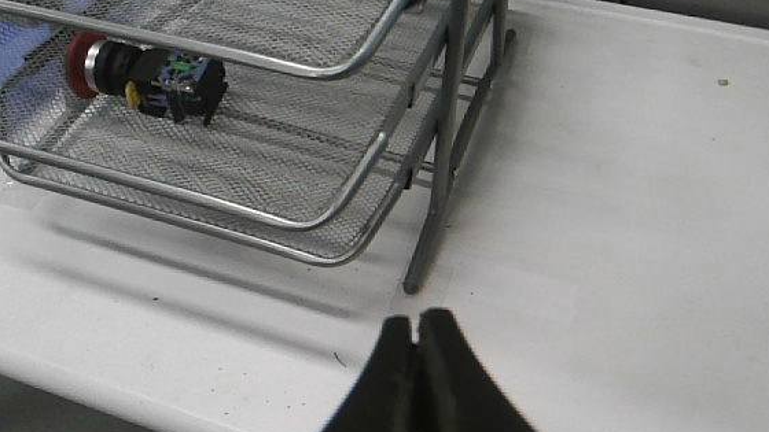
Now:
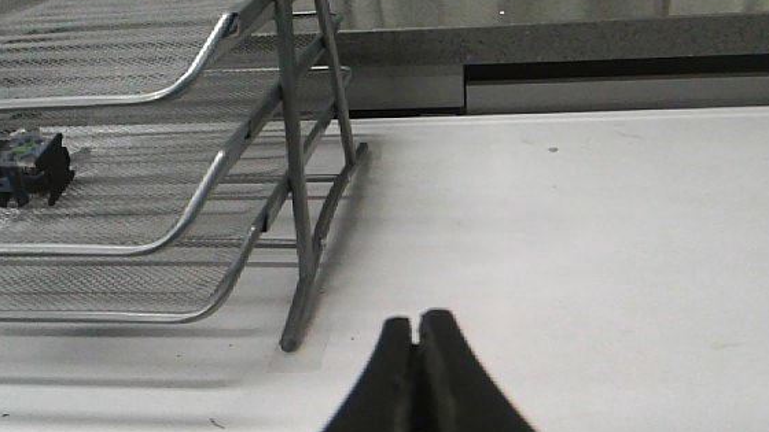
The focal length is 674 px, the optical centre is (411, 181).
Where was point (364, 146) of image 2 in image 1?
[512, 33]
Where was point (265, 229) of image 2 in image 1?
[408, 187]
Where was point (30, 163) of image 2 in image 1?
[189, 87]
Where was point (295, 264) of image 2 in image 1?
[427, 188]
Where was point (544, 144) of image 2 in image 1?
[714, 72]
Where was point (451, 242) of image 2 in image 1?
[586, 191]
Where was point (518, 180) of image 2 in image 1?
[674, 120]
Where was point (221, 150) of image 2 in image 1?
[381, 124]
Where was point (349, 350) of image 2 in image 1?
[467, 306]
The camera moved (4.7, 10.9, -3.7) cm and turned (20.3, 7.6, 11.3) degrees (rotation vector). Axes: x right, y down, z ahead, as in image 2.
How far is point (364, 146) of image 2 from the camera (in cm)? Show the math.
Match in image 1: (512, 33)
Lens distortion: small
Without the rotation = (512, 33) rotated by (-20.3, -7.6, -11.3) degrees = (414, 266)
Disparity in y = 266 - 146 = 120 px
Pixels from centre = 266 - 181 = 85 px
Depth = (focal length * move down - pixels from centre * move ahead) / disparity = (674 * 10.9 - 85 * (-3.7)) / 120 = (7346.6 - (-314.5)) / 120 = 7661.1 / 120 = 63.8 cm
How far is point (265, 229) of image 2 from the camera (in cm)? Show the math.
Match in image 1: (408, 187)
Lens distortion: small
Without the rotation = (408, 187) rotated by (-20.3, -7.6, -11.3) degrees = (341, 447)
Disparity in y = 447 - 229 = 218 px
Pixels from centre = 447 - 181 = 266 px
Depth = (focal length * move down - pixels from centre * move ahead) / disparity = (674 * 10.9 - 266 * (-3.7)) / 218 = (7346.6 - (-984.2)) / 218 = 8330.8 / 218 = 38.2 cm
